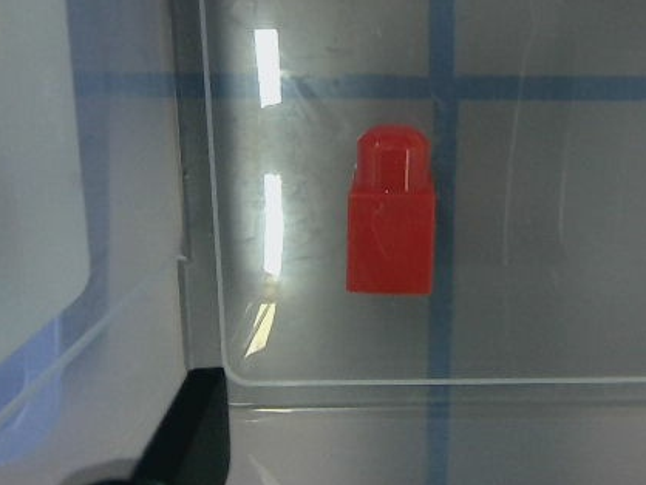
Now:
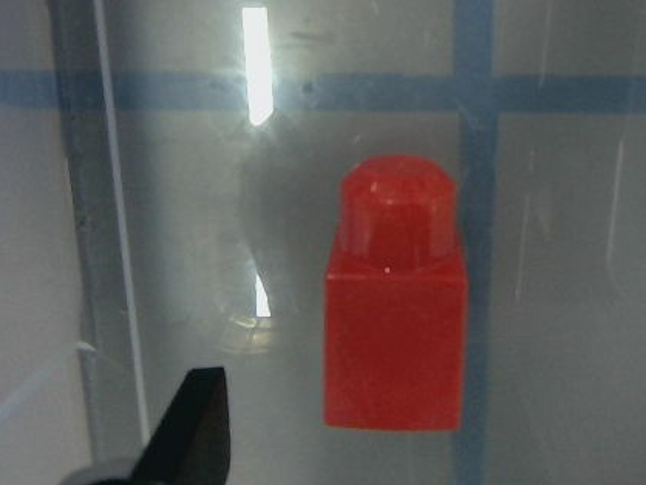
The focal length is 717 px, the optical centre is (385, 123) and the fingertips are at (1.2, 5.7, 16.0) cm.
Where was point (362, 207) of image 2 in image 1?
[371, 154]
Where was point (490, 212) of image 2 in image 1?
[454, 165]
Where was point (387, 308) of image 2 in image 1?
[386, 215]
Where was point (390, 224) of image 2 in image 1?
[389, 163]
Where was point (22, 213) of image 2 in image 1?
[147, 166]
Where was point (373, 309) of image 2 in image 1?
[378, 216]
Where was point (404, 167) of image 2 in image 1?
[398, 131]
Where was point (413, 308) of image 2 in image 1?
[402, 215]
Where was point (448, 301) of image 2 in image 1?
[424, 211]
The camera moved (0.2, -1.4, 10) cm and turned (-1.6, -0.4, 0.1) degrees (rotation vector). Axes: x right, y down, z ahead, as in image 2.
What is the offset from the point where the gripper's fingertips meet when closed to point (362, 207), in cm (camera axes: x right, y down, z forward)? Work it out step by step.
Same point in image 1: (371, 154)
Lens distortion: small
Corrected for the turn = (371, 154) rotated by (1.6, 0.4, -0.1) degrees = (376, 134)
Disparity in y = 134 - 207 = -73 px
Pixels from centre = 134 - 123 = 11 px
Depth = (focal length * move down - pixels from centre * move ahead) / disparity = (717 * (-1.4) - 11 * 10) / (-73) = (-1003.8 - 110) / (-73) = -1113.8 / (-73) = 15.3 cm
Right of the camera = (x - centre x) * depth / focal length = (362 - 385) * 15.3 / 717 = -0.5 cm
Down from the camera = (y - centre y) * depth / focal length = (207 - 123) * 15.3 / 717 = 1.8 cm
Offset = (right, down, depth) - fingertips = (-0.5, 1.8, 15.3) - (1.2, 5.7, 16.0) = (-1.7, -3.9, -0.7) cm
Would closing now pinch that exact spot? no
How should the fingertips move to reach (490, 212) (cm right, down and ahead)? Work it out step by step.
Same point in image 1: (454, 165)
Lens distortion: small
Corrected for the turn = (454, 165) rotated by (1.6, 0.4, -0.1) degrees = (459, 145)
Disparity in y = 145 - 212 = -67 px
Pixels from centre = 145 - 123 = 22 px
Depth = (focal length * move down - pixels from centre * move ahead) / disparity = (717 * (-1.4) - 22 * 10) / (-67) = (-1003.8 - 220) / (-67) = -1223.8 / (-67) = 18.3 cm
Right of the camera = (x - centre x) * depth / focal length = (490 - 385) * 18.3 / 717 = 2.7 cm
Down from the camera = (y - centre y) * depth / focal length = (212 - 123) * 18.3 / 717 = 2.3 cm
Offset = (right, down, depth) - fingertips = (2.7, 2.3, 18.3) - (1.2, 5.7, 16.0) = (1.5, -3.4, 2.3) cm
Would closing now pinch that exact spot? no
